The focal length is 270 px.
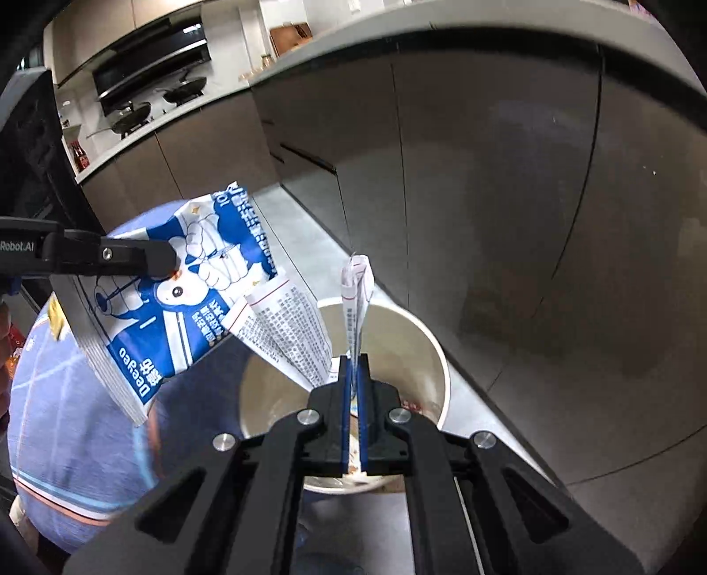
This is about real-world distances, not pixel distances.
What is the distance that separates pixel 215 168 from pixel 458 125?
1553mm

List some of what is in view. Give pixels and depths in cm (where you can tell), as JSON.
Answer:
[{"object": "printed paper leaflet", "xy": [355, 293], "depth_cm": 11.2}, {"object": "bin", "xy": [415, 349]}]

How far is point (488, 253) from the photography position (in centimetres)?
35.3

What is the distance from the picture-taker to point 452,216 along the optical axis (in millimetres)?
388

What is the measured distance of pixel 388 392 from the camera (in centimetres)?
9.4

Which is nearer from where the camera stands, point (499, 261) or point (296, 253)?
point (499, 261)

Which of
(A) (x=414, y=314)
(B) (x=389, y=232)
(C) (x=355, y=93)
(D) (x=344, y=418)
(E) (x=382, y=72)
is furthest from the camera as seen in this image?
(A) (x=414, y=314)

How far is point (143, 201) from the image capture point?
3.992ft

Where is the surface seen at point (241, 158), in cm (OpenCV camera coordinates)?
(-68.8, -82.5, 140.5)

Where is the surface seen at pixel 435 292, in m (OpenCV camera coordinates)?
(0.168, -0.004, 0.552)

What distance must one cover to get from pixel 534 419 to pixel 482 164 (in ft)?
1.44

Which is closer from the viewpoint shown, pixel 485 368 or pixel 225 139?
pixel 485 368

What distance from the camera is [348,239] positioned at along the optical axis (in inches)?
36.40

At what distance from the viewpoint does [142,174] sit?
3.678 ft

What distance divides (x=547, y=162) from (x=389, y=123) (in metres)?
0.29

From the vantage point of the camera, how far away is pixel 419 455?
0.06 meters

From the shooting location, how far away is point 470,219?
354 millimetres

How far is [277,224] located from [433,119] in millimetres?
1137
